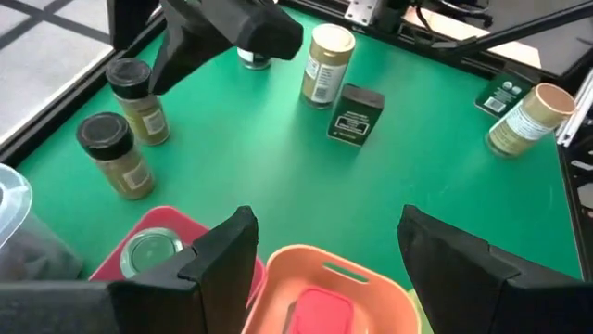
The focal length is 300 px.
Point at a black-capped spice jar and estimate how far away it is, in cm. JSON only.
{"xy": [104, 134], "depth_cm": 27.5}
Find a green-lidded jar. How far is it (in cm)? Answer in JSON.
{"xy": [153, 245], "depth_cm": 22.7}
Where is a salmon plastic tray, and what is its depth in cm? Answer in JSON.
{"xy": [306, 268], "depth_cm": 30.4}
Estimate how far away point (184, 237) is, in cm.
30.4
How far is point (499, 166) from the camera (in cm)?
48.2
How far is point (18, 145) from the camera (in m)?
0.35
